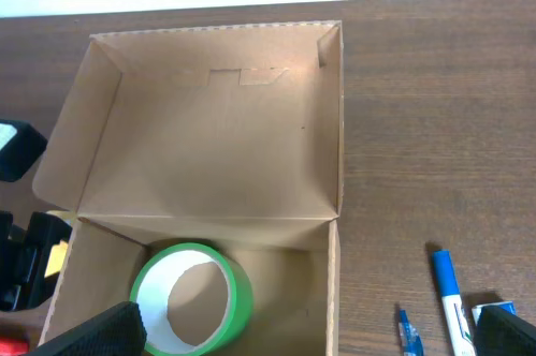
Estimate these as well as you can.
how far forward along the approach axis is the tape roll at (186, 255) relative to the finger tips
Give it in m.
Approximately 0.179 meters
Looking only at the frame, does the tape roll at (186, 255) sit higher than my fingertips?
Yes
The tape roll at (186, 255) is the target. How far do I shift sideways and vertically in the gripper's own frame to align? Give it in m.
0.109 meters left; 0.105 meters down
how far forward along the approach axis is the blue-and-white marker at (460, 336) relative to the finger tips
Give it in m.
Approximately 0.133 meters
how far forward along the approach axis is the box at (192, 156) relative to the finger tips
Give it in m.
Approximately 0.177 meters
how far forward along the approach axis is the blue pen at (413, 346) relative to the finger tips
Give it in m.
Approximately 0.135 meters
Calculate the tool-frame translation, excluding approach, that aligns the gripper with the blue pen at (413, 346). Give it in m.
0.083 meters right; 0.162 meters down
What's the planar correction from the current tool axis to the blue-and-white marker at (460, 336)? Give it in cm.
11.9 centimeters right; 14.8 centimeters down
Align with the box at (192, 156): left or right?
Left
